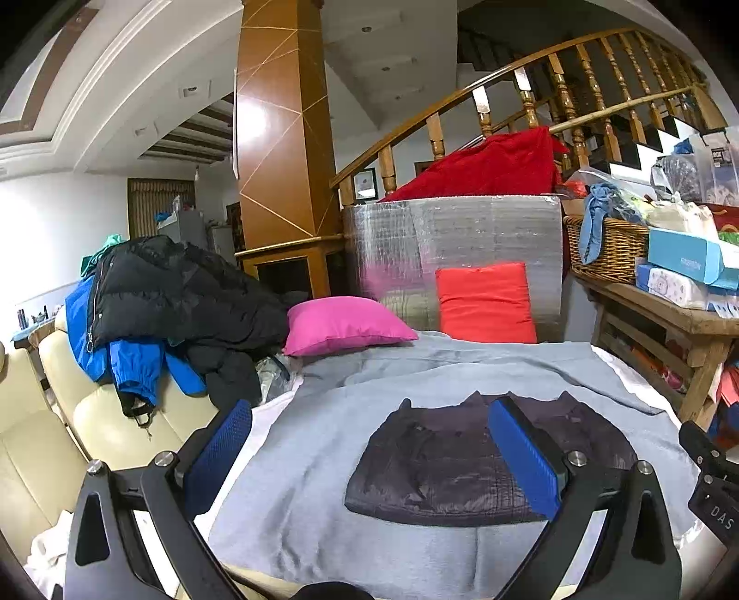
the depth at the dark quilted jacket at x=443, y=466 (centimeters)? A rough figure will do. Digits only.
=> 42
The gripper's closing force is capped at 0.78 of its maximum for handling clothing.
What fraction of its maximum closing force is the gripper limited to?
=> 0.78 of maximum
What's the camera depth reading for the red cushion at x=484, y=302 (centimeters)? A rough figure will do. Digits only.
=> 110
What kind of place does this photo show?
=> It shows a cluttered room in a home, with a staircase in the background.
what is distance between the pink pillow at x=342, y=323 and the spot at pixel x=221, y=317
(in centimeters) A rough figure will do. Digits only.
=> 36
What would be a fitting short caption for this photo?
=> Robot grippers facing a dark garment
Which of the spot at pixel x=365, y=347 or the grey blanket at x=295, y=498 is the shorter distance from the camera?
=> grey blanket at x=295, y=498
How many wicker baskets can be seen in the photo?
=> One
